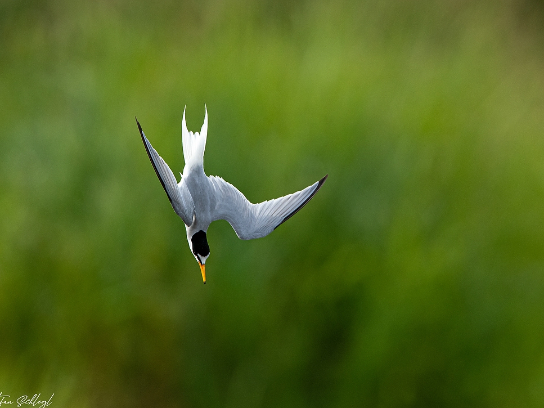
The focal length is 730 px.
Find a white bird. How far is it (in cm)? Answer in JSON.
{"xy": [219, 197], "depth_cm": 89.3}
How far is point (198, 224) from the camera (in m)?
0.840
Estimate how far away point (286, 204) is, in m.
0.959
